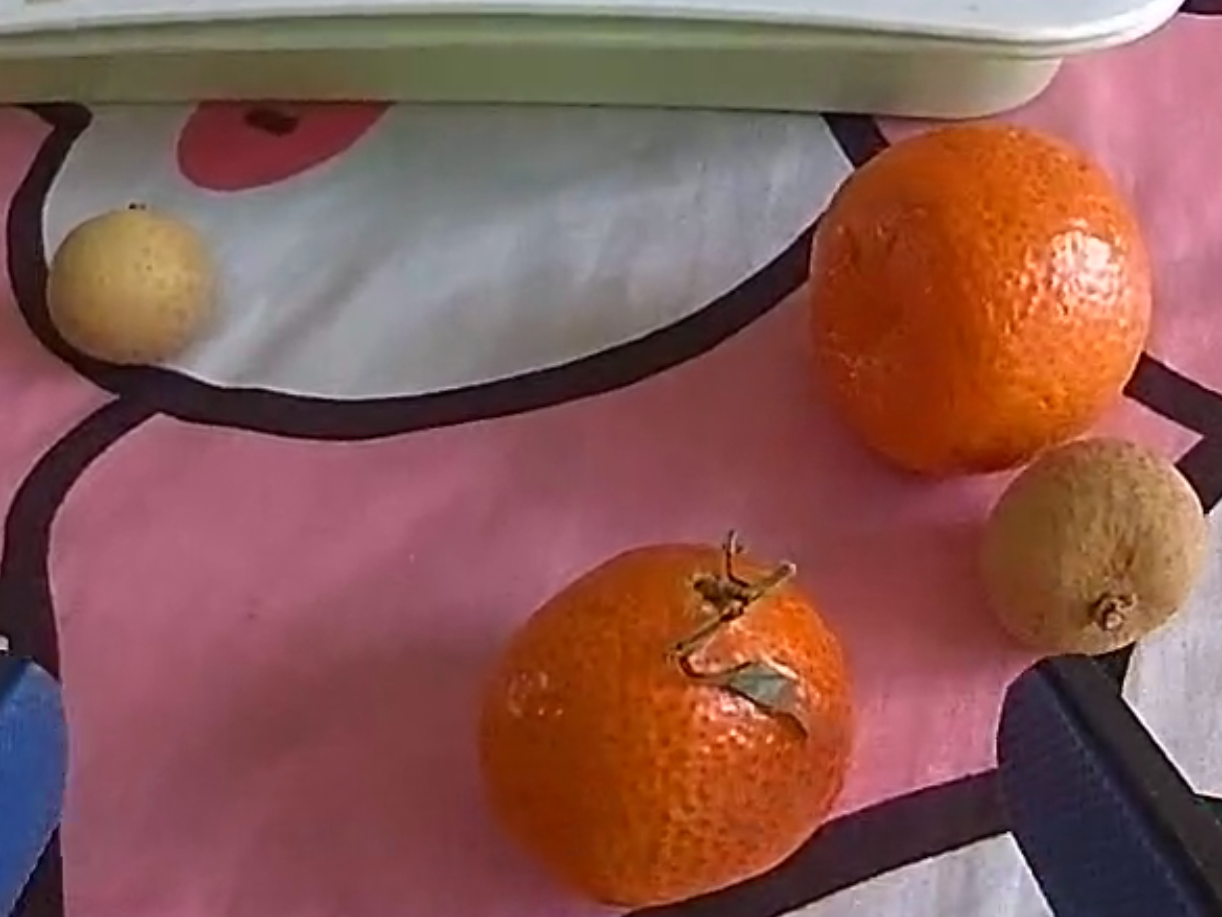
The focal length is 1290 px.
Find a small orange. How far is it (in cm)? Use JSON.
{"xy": [976, 270], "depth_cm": 14.0}
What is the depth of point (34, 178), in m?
0.253
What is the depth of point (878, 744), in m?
0.140
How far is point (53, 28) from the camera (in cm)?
22.4
